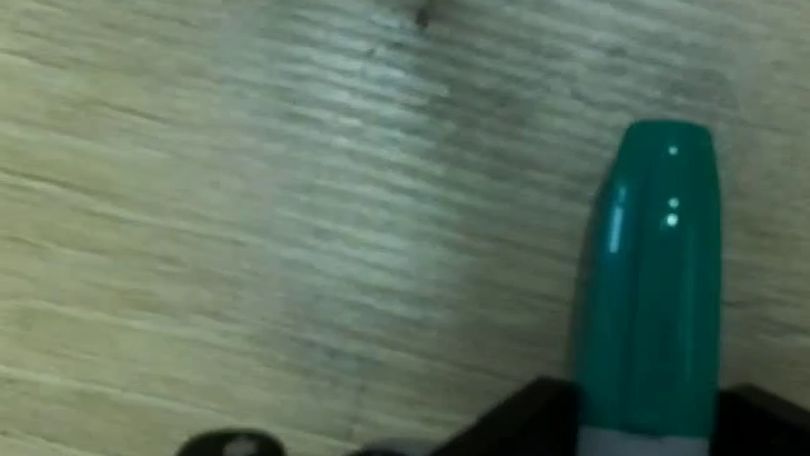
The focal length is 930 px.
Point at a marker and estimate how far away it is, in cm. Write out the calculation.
Location: (653, 249)
Edge pixels: (572, 366), (717, 371)
Size in the image = sqrt((717 - 572)^2 + (371 - 366)^2) = 145 px
Physical size: about 2.3 cm
Depth = focal length * physical size / size in the image = 930 * 2.3 / 145 = 14.8 cm
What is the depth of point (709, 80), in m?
0.17
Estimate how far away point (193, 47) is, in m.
0.17
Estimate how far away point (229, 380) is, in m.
0.17
